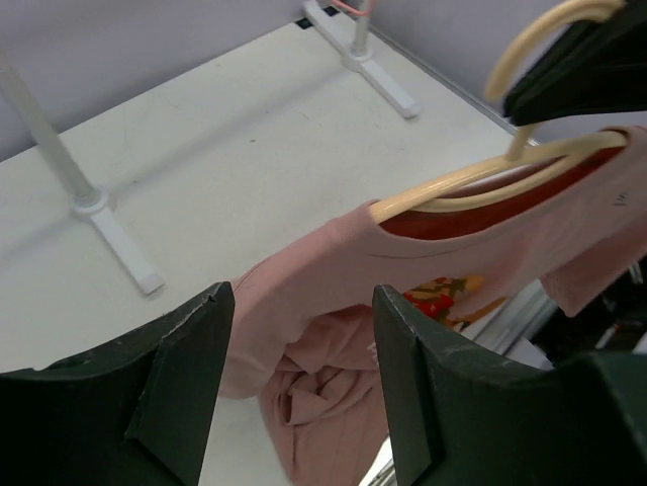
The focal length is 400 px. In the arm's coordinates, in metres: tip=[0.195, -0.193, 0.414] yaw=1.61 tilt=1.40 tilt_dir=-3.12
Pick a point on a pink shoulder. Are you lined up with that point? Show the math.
Pink shoulder: at (486, 253)
Spot straight below the gripper: (284, 414)
Error right in the image: about 0.141 m
Error up in the image: about 0.082 m
Image right, in the arm's axes = (cos(yaw), sin(yaw)) = (cos(1.61), sin(1.61)) = (-0.039, 0.999)
Image up, in the arm's axes = (-sin(yaw), cos(yaw)) = (-0.999, -0.039)
Move = error right * image right + error up * image up = 0.141 * (-0.039, 0.999) + 0.082 * (-0.999, -0.039) = (-0.087, 0.138) m
New position = tip + move = (0.195, -0.193) + (-0.087, 0.138) = (0.108, -0.055) m
Distance to move = sqrt((-0.087)^2 + 0.138^2) = 0.163 m
Lined up (within 0.02 m)? 0.163 >= 0.02, so no
